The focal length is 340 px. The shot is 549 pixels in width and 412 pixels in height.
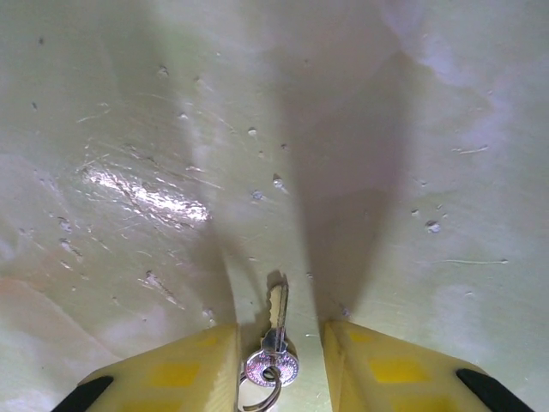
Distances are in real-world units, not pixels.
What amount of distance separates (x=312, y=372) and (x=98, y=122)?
0.289 feet

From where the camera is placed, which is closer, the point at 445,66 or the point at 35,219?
the point at 445,66

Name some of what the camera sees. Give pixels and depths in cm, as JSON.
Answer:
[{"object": "small key", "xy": [275, 330], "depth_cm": 9.3}]

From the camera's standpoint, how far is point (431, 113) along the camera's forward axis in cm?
7.1

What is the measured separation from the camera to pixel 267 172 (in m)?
0.08

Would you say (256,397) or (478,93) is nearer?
(478,93)

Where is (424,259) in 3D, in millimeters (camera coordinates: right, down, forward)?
(36, 13, 82)

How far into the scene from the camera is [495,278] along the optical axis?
0.08m

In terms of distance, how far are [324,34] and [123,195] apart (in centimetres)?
6.1

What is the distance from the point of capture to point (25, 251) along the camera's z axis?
9.3 cm

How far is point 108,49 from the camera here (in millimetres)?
73

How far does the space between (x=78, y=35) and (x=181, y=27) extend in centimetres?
2.4

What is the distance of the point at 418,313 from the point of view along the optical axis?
8.7cm

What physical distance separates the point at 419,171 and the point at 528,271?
0.04m

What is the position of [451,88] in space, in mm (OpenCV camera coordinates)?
(36, -24, 69)

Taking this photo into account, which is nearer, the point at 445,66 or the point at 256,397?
the point at 445,66

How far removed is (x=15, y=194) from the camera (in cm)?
8.8

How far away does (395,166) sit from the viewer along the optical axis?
7.5 centimetres
